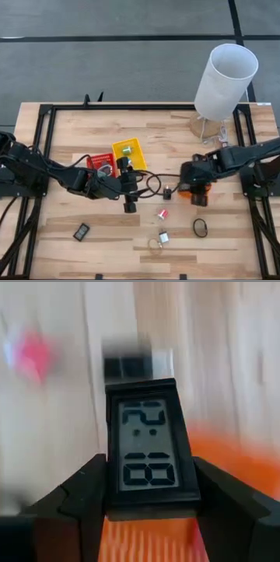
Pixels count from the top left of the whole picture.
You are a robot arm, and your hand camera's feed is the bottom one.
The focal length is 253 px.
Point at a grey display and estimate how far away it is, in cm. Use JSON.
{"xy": [147, 457], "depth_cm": 9.7}
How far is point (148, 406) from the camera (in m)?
0.114
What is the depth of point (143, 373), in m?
0.192
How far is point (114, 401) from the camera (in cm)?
11.8
